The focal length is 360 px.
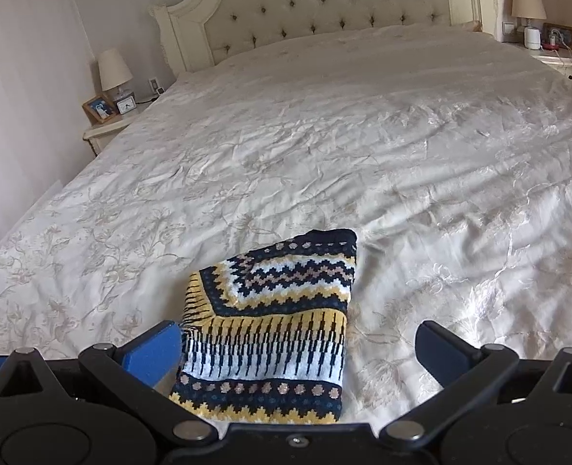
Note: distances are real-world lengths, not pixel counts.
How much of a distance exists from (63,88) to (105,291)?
5.464 ft

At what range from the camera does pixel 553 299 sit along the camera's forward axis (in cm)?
33.5

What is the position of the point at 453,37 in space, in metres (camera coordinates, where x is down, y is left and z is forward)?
(-0.872, -0.730, 1.302)

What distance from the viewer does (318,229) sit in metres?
0.562

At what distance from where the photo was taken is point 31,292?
1.951 feet

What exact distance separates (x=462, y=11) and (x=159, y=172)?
168.7 cm

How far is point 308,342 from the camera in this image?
37.8cm

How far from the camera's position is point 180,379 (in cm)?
38.0

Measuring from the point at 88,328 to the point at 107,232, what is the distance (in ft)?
0.860

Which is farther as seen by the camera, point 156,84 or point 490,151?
point 156,84

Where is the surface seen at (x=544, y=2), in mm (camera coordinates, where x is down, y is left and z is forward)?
(-1306, -1414, 1299)

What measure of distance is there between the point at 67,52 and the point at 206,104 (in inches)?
45.14

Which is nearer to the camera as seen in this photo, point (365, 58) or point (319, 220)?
point (319, 220)

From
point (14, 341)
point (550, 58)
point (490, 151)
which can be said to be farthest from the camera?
point (550, 58)

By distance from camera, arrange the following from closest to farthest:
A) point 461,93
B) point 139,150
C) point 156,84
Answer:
1. point 461,93
2. point 139,150
3. point 156,84

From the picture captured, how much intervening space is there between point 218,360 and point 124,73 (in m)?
1.954

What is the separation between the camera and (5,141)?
124.8 centimetres

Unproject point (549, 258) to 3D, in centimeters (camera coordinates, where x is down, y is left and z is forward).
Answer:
(3.2, -35.3, 38.8)

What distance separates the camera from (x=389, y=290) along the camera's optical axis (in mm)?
439

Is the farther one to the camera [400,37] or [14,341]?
[400,37]

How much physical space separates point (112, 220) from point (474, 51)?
1385mm

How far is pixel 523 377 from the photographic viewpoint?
7.1 cm

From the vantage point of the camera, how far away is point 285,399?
0.342 metres
